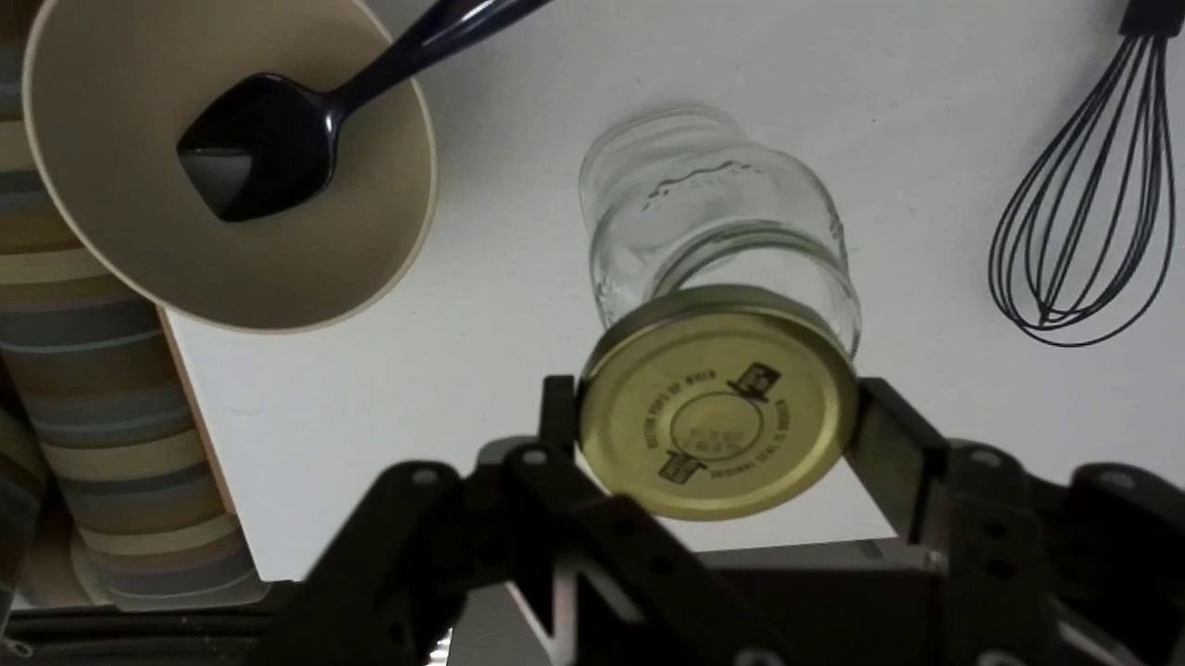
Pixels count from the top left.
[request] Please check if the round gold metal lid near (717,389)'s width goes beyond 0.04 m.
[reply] Yep
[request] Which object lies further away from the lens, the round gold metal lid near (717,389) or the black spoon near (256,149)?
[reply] The black spoon
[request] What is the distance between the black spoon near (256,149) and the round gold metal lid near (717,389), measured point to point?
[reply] 23.2 cm
